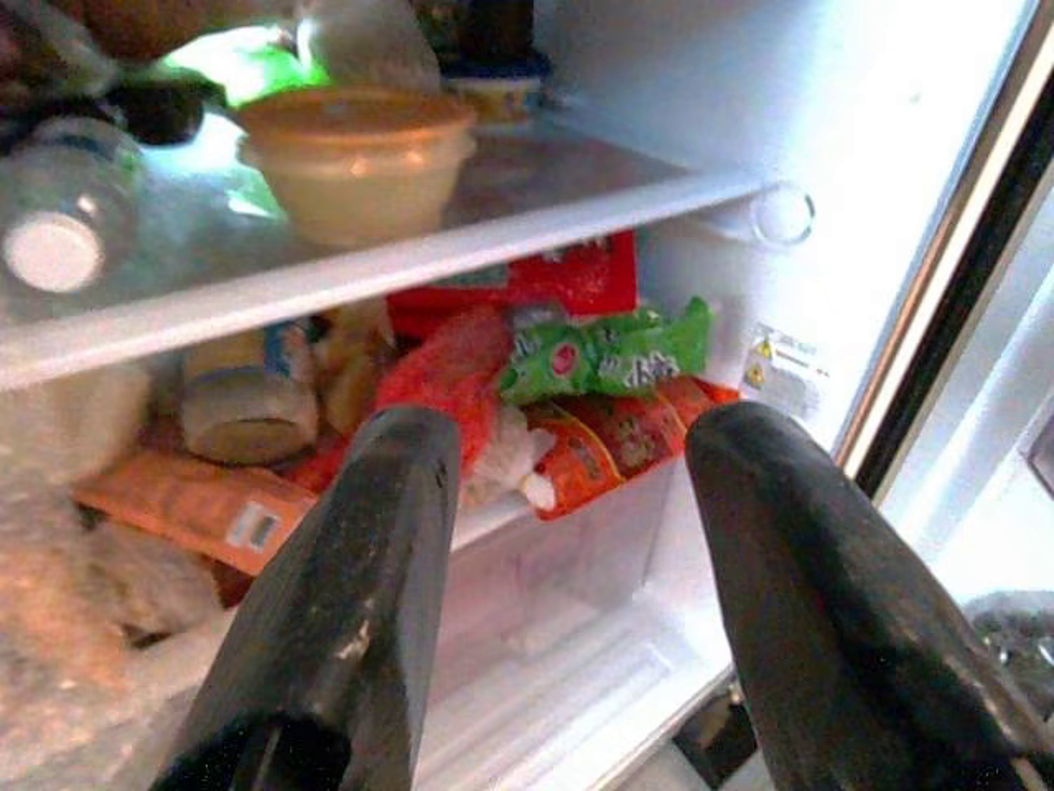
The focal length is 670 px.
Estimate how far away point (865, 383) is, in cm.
49.3
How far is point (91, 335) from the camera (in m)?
0.24
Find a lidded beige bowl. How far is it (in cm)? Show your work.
Location: (356, 157)
Edge pixels: (256, 167), (460, 167)
Apparent span = 460 - 256 = 204 px
Actual span ≈ 10.0 cm
Depth = focal length × actual span / apparent span = 670 × 10.0 / 204 = 32.8 cm
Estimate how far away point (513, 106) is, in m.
0.57
